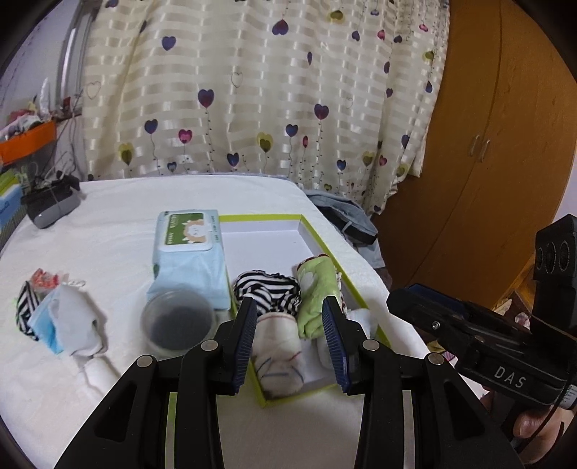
[request] Find the depth of the green roll at 317,285. Tell me briefly.
[reply] About 23.6 cm.
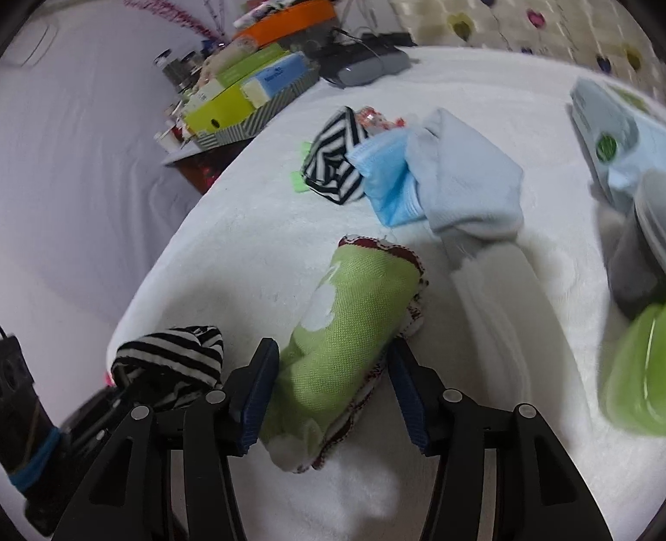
[request] Find the depth of the point at 223,116. Tell me briefly.
[reply] About 42.9 cm.
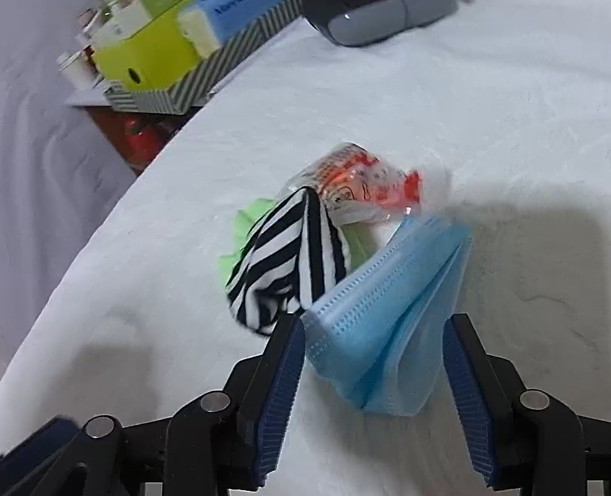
[request] Find the depth of the blue mask at 391,309. Tell me briefly.
[reply] About 13.6 cm.
